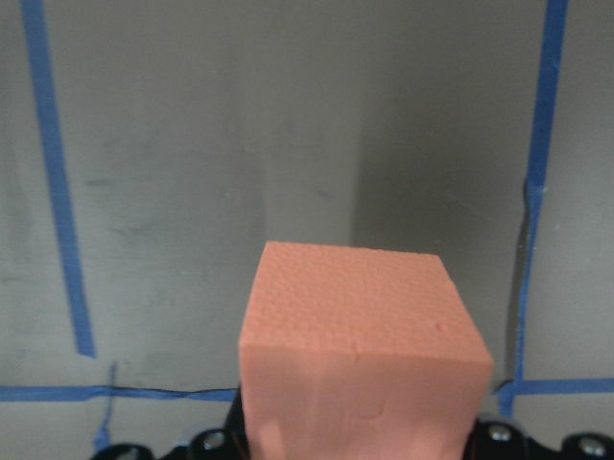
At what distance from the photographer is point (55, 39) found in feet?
0.655

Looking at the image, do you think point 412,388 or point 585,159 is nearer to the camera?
point 412,388

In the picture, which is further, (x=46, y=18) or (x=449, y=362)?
(x=46, y=18)

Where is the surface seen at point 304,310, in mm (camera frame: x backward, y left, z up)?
(-111, 1, -20)

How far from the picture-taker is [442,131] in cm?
21.7

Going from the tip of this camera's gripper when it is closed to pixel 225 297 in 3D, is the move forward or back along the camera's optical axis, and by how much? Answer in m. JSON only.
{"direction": "forward", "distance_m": 0.078}

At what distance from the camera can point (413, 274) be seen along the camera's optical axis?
13.0 centimetres

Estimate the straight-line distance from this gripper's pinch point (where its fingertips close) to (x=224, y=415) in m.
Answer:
0.126

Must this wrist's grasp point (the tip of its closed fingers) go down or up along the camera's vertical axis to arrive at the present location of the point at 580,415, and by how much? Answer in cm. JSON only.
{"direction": "down", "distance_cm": 5.4}

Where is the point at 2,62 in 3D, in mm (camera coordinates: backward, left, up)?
(-202, 139, 77)

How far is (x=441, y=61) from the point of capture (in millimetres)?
208

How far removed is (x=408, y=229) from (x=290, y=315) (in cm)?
13.6

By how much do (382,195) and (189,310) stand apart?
0.119 metres

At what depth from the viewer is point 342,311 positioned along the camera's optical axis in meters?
0.111

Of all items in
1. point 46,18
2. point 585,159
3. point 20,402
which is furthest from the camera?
point 20,402

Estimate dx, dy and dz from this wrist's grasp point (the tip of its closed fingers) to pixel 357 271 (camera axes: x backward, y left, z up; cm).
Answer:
(3.0, -0.2, 4.6)

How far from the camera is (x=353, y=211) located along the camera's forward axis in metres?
0.227

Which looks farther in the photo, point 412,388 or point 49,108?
point 49,108

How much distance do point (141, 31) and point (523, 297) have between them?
23.5 cm

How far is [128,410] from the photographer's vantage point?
0.841ft

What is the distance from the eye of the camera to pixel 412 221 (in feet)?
0.754

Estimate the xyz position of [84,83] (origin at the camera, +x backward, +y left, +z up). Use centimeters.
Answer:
(-20.5, 10.3, 6.8)

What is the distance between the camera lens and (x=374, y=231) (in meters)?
0.230

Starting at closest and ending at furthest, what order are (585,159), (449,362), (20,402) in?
1. (449,362)
2. (585,159)
3. (20,402)

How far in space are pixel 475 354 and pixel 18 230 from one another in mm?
223

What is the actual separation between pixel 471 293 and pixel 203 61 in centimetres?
18.1

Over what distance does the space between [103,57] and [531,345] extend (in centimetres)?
26.8
